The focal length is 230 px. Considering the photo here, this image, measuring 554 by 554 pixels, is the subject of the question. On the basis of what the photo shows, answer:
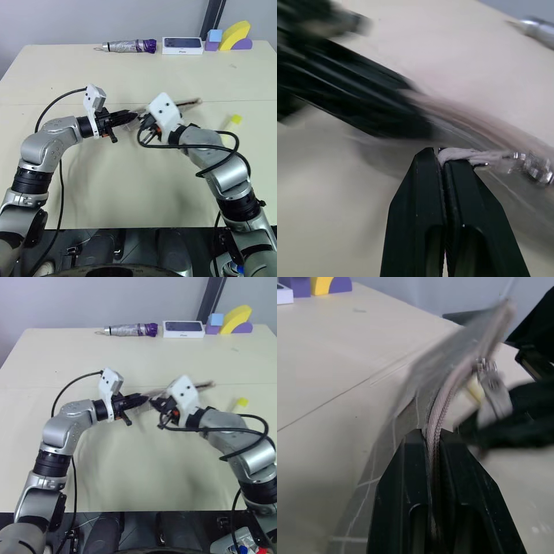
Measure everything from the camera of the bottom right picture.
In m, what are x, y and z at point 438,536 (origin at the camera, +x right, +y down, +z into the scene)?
(0.007, 0.037, 0.069)

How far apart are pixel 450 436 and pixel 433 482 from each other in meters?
0.02

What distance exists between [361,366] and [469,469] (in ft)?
0.97

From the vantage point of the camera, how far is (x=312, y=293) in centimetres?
52.6

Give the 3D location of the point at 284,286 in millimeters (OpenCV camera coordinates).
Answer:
(-268, -265, 451)

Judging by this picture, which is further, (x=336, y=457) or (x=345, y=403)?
(x=345, y=403)

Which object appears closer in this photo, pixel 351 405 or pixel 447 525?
pixel 447 525

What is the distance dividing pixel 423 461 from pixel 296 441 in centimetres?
17.1

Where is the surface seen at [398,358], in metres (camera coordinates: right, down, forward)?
(-0.029, -0.097, 0.385)

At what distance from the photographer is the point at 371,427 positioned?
240 mm

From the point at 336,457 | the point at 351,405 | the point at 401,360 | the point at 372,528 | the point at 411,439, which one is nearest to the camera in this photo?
the point at 372,528

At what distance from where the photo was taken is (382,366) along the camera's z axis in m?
0.35

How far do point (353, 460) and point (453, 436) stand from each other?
0.14 m

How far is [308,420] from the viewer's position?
0.732 feet

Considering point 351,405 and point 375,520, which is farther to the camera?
point 351,405

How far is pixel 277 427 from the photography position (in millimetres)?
207

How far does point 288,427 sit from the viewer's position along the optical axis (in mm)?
210

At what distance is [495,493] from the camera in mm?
64

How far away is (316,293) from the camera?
1.727ft

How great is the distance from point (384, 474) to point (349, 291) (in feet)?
2.26

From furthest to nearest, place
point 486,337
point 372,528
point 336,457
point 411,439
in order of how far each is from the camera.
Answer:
point 336,457 > point 486,337 > point 411,439 > point 372,528

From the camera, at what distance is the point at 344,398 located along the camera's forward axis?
265 millimetres

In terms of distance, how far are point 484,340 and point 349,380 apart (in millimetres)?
220
